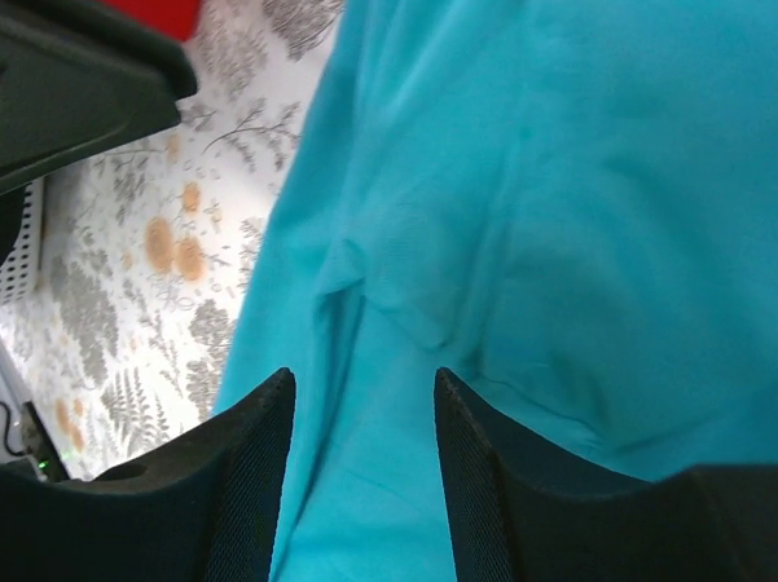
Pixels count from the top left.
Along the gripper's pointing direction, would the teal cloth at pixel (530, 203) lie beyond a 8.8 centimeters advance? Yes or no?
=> No
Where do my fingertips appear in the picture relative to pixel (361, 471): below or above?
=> Above
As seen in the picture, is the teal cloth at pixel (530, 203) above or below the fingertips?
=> Above
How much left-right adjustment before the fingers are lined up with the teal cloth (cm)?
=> Right 5.4 centimeters
